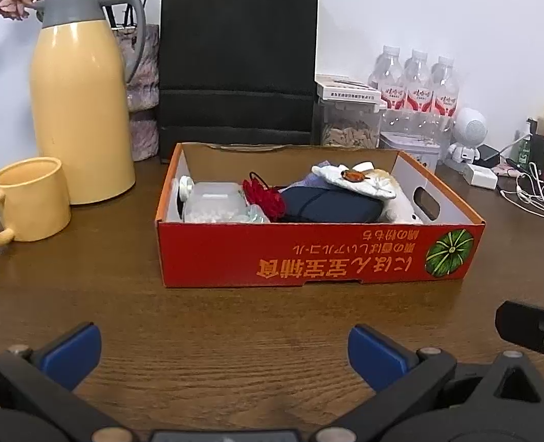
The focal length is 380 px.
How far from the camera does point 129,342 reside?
0.28 meters

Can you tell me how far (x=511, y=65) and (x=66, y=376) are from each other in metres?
0.98

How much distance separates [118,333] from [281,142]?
443mm

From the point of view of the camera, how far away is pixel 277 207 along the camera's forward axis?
40.4 centimetres

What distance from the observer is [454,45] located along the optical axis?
2.282 ft

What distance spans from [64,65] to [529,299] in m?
0.63

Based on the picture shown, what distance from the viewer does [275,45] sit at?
568 mm

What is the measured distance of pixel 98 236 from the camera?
0.42 meters

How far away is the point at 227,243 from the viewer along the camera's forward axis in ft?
1.07

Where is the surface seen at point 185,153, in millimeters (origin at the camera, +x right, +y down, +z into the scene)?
(-119, -94, 516)

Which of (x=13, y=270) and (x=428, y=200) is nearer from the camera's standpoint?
(x=13, y=270)

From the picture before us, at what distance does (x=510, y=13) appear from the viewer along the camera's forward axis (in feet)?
2.15

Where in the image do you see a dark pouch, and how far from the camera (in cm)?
(327, 203), 41.1 cm

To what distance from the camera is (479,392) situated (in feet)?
0.23

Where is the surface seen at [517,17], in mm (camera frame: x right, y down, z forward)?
(593, -476, 659)

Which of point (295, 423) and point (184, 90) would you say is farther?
point (184, 90)

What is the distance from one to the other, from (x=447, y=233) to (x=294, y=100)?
0.36m

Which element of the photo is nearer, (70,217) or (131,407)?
(131,407)
